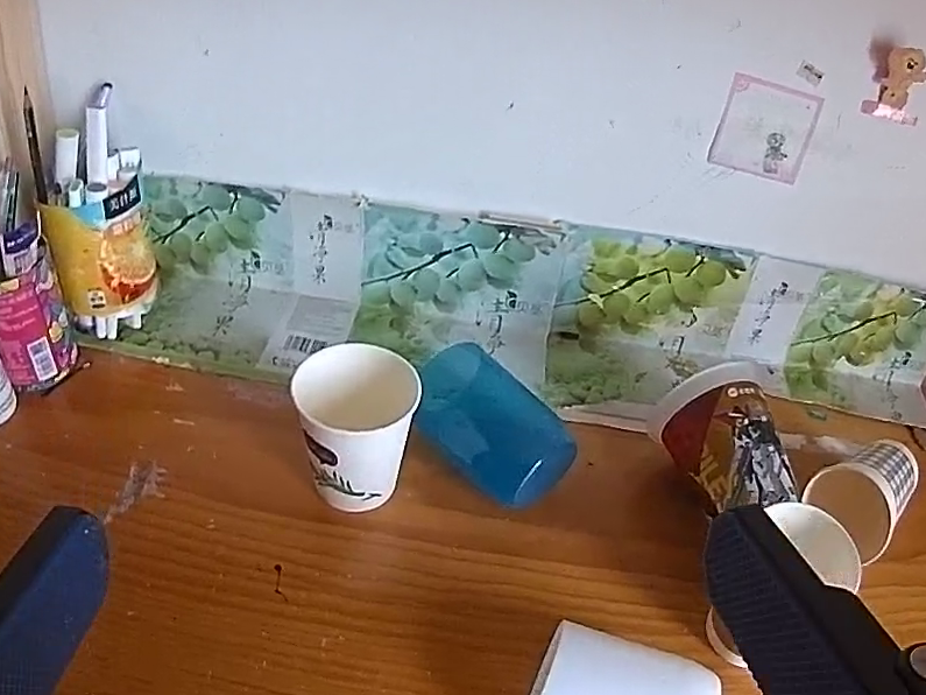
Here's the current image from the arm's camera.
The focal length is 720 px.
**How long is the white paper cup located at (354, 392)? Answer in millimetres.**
approx. 98 mm

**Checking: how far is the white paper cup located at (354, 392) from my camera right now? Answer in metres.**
approx. 0.435 m

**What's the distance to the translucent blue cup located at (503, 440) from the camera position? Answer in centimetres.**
approx. 42.1 cm

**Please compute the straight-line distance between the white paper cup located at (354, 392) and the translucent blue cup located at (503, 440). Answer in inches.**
approx. 3.7 in

